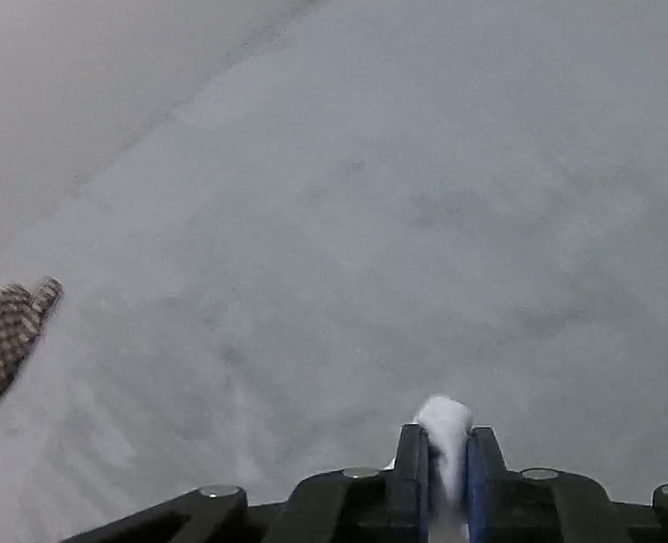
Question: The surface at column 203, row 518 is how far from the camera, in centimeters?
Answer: 8.3

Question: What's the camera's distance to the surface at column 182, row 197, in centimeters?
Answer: 61.3

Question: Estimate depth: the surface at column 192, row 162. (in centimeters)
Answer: 68.4

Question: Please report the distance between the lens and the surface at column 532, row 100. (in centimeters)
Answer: 38.0

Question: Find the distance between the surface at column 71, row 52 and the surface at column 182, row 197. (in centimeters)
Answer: 111.0

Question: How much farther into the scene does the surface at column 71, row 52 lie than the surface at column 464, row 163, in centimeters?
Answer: 110.5

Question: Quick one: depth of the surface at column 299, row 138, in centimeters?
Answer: 54.6

